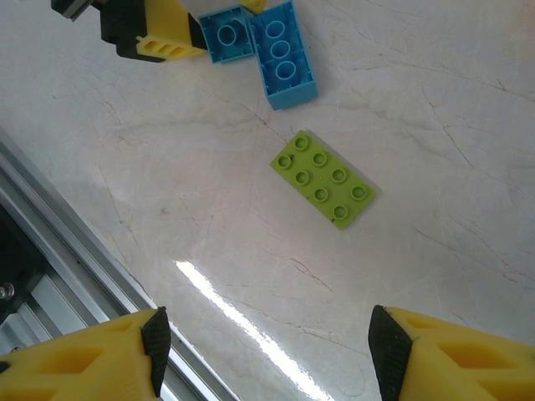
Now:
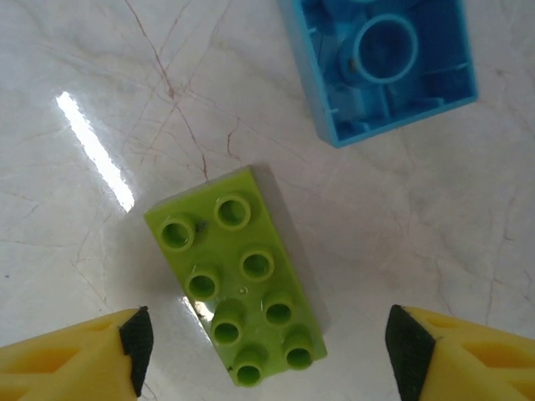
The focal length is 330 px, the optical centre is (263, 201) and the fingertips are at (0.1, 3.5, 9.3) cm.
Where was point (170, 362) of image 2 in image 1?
[308, 243]
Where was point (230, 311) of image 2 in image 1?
[318, 183]
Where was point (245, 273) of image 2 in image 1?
[315, 163]
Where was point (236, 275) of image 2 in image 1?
[313, 166]
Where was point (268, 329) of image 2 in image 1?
[339, 186]
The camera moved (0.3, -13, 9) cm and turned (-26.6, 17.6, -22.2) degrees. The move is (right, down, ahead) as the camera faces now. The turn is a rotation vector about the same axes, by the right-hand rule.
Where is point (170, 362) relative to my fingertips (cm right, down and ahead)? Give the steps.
Same point in image 1: (308, 243)
Lens distortion: small
Without the rotation = (308, 243) rotated by (26.6, -17.6, 22.2) degrees = (217, 82)
Shift in y = 82 - 362 = -280 px
Pixels from centre = 82 - 201 = -119 px
Depth = (focal length * move down - pixels from centre * move ahead) / shift = (330 * (-13) - (-119) * 9) / (-280) = (-4290 - (-1071)) / (-280) = -3219 / (-280) = 11.5 cm
Right of the camera = (x - centre x) * depth / focal length = (170 - 263) * 11.5 / 330 = -3.2 cm
Down from the camera = (y - centre y) * depth / focal length = (362 - 201) * 11.5 / 330 = 5.6 cm
Offset = (right, down, depth) - fingertips = (-3.2, 5.6, 11.5) - (0.1, 3.5, 9.3) = (-3.3, 2.1, 2.2) cm
Would the fingertips close on that exact spot? no
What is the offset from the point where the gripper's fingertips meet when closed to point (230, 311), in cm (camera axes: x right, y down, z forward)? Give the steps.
Same point in image 1: (318, 183)
Lens distortion: small
Without the rotation = (318, 183) rotated by (26.6, -17.6, 22.2) degrees = (253, 22)
Shift in y = 22 - 311 = -289 px
Pixels from centre = 22 - 201 = -179 px
Depth = (focal length * move down - pixels from centre * move ahead) / shift = (330 * (-13) - (-179) * 9) / (-289) = (-4290 - (-1611)) / (-289) = -2679 / (-289) = 9.3 cm
Right of the camera = (x - centre x) * depth / focal length = (230 - 263) * 9.3 / 330 = -0.9 cm
Down from the camera = (y - centre y) * depth / focal length = (311 - 201) * 9.3 / 330 = 3.1 cm
Offset = (right, down, depth) - fingertips = (-0.9, 3.1, 9.3) - (0.1, 3.5, 9.3) = (-1.0, -0.4, 0.0) cm
Would the fingertips close on that exact spot? yes
